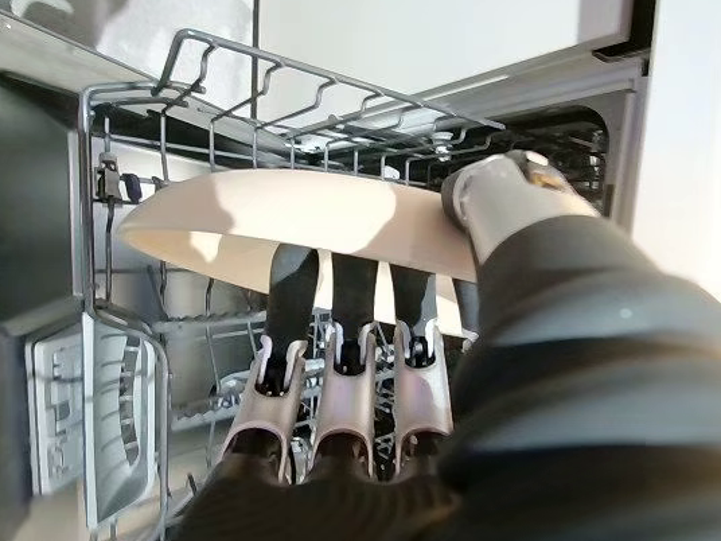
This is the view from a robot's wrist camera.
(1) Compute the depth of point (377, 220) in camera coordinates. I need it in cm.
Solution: 11.1 cm
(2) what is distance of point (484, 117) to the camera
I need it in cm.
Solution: 39.9 cm
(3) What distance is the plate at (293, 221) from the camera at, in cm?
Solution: 11.3 cm
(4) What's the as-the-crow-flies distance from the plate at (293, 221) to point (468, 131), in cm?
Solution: 35.2 cm
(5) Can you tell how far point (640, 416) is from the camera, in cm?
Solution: 4.5 cm
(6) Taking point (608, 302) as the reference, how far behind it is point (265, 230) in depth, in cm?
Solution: 6.2 cm
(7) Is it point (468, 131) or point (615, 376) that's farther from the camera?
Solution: Point (468, 131)
